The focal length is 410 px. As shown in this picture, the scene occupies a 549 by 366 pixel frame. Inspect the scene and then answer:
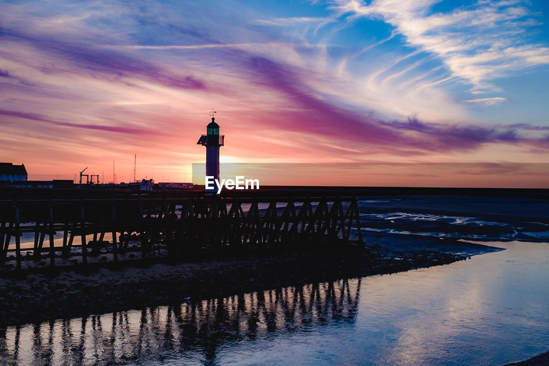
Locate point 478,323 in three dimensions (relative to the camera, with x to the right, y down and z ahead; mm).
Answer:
(6471, 4470, 12914)

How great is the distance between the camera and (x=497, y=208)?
214 ft

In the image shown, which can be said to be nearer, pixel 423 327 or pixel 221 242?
pixel 423 327

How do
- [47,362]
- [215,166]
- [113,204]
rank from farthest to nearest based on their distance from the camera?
[215,166]
[113,204]
[47,362]

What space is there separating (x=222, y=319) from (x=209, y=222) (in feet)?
27.4

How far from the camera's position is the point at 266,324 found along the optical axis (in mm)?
12641

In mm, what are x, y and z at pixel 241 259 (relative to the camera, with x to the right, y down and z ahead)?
(-1620, 3780, 20094)

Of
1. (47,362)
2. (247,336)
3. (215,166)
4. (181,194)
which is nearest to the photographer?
(47,362)

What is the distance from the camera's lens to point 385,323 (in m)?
12.9

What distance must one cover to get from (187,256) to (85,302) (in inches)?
227

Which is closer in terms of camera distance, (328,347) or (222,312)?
(328,347)

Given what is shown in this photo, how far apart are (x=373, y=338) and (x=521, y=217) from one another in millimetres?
45820

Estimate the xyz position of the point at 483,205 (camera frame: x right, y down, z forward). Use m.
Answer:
(37.28, 3.94, 72.56)

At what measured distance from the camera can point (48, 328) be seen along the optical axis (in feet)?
38.5

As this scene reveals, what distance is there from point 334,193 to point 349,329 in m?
15.8

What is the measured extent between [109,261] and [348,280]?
1048cm

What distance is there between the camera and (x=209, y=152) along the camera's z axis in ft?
106

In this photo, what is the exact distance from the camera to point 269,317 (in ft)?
43.7

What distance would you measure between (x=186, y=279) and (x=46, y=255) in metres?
7.20

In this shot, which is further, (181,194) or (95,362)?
(181,194)

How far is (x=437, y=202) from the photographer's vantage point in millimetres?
78625

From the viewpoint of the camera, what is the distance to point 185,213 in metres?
21.6

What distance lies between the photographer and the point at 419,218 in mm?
45750
